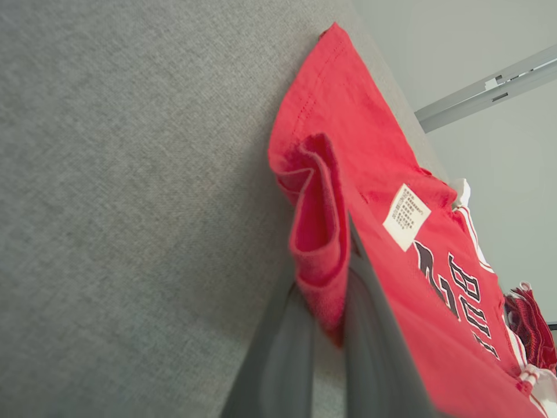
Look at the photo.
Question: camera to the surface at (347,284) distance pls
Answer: About 7.2 cm.

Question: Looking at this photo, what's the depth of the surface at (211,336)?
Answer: About 11.4 cm.

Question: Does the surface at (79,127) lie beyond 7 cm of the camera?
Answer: Yes.

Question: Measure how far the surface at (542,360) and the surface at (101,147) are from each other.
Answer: About 60.5 cm.

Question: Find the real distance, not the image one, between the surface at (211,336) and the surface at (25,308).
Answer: About 5.7 cm.

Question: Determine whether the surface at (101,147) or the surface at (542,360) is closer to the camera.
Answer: The surface at (101,147).

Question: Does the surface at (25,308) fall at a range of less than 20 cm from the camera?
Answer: Yes.

